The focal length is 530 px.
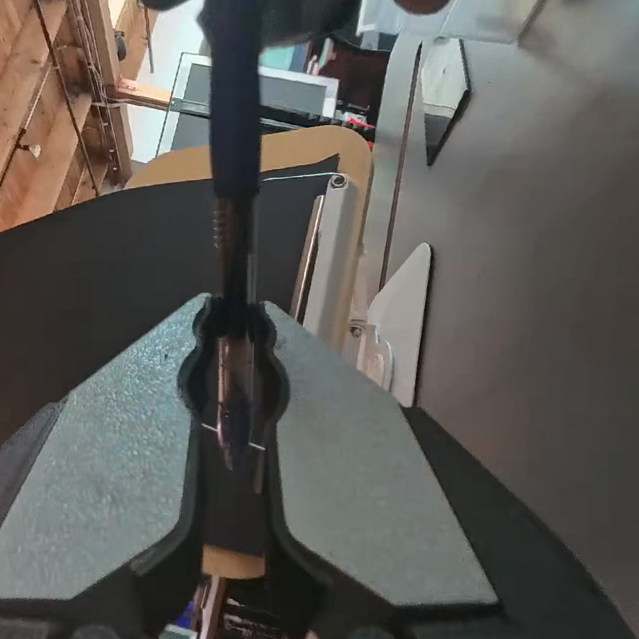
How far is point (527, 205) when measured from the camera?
1.014ft

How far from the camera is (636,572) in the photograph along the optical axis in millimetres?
175

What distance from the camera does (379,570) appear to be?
0.223 feet

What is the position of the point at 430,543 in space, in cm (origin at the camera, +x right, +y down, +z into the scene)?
(1.4, 3.1, 7.3)

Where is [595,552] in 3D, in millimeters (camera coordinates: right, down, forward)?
(91, 81, 192)

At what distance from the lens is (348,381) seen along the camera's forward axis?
4.04 inches

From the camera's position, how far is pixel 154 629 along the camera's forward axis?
6.9cm

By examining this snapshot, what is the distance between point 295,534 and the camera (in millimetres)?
71

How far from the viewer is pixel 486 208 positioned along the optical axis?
364 mm

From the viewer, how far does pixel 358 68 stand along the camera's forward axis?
2.908m

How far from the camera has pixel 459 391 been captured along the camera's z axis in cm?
32.6

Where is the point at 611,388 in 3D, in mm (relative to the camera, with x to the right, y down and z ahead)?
(102, 27, 209)
